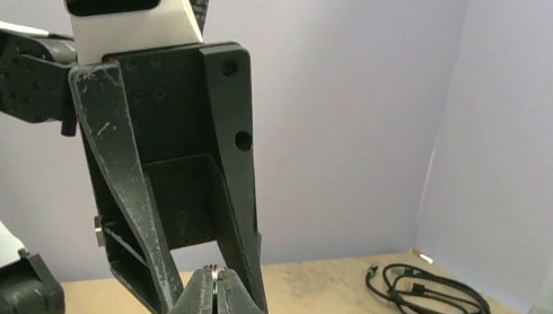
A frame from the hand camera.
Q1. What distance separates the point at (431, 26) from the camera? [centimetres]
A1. 94.7 centimeters

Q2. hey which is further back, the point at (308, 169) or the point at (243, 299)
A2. the point at (308, 169)

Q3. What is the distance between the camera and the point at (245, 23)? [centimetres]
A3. 76.8 centimeters

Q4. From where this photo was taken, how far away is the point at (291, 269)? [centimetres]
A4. 85.9 centimeters

